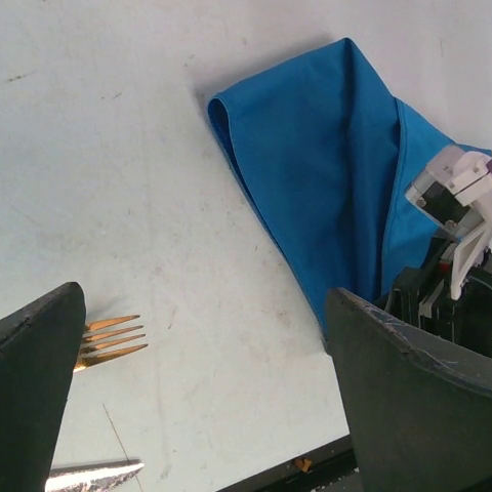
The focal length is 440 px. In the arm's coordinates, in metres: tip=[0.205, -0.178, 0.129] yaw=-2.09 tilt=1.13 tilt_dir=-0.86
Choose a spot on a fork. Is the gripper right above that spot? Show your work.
Fork: pixel (99, 338)
Where the gripper would land: (80, 305)
Offset right in the image ~ 0.012 m
Offset up in the image ~ -0.019 m
Image right, in the arm's axes = (cos(yaw), sin(yaw)) = (cos(-2.09), sin(-2.09)) = (-0.496, -0.868)
Image up, in the arm's axes = (-sin(yaw), cos(yaw)) = (0.868, -0.496)
Move = offset right * image right + offset up * image up = 0.012 * (-0.496, -0.868) + (-0.019) * (0.868, -0.496) = (-0.022, -0.001) m
Target = tip + move = (0.205, -0.178) + (-0.022, -0.001) = (0.183, -0.179) m
Distance to move = sqrt((-0.022)**2 + (-0.001)**2) = 0.022 m
Lined up (within 0.02 m)? 0.022 >= 0.02, so no
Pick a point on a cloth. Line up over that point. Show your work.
Cloth: pixel (329, 146)
Where the gripper would land: (80, 305)
Offset right in the image ~ 0.208 m
Offset up in the image ~ 0.135 m
Image right, in the arm's axes = (cos(yaw), sin(yaw)) = (cos(-2.09), sin(-2.09)) = (-0.496, -0.868)
Image up, in the arm's axes = (-sin(yaw), cos(yaw)) = (0.868, -0.496)
Move = offset right * image right + offset up * image up = 0.208 * (-0.496, -0.868) + 0.135 * (0.868, -0.496) = (0.014, -0.248) m
Target = tip + move = (0.205, -0.178) + (0.014, -0.248) = (0.219, -0.426) m
Distance to move = sqrt(0.014**2 + (-0.248)**2) = 0.248 m
Lined up before moving (within 0.02 m)? 0.248 >= 0.02, so no
